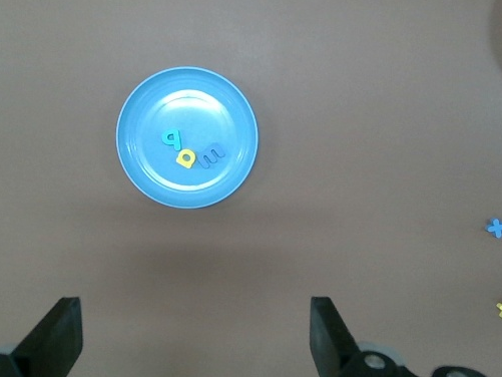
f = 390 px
The in-plane displacement between the gripper axis and the blue plate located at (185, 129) amounts to 0.04 meters to the left and 0.07 meters up.
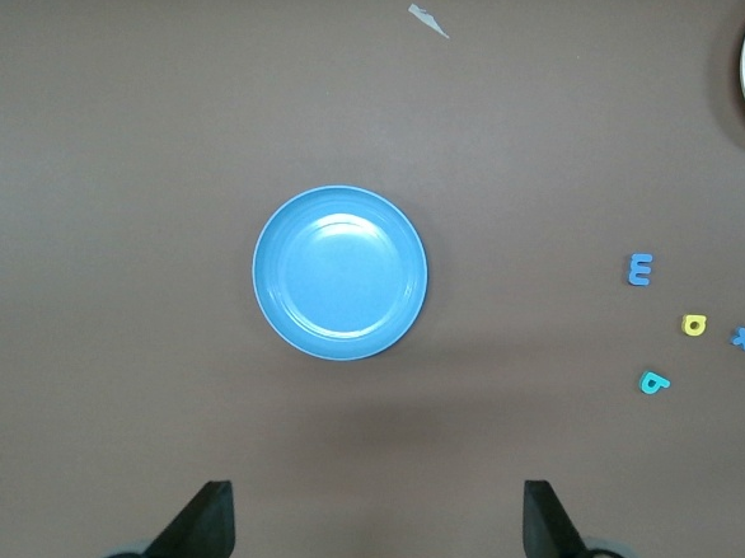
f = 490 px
The in-plane displacement between the gripper axis and the blue plate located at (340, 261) amounts to 0.07 meters to the left and 0.08 meters up.
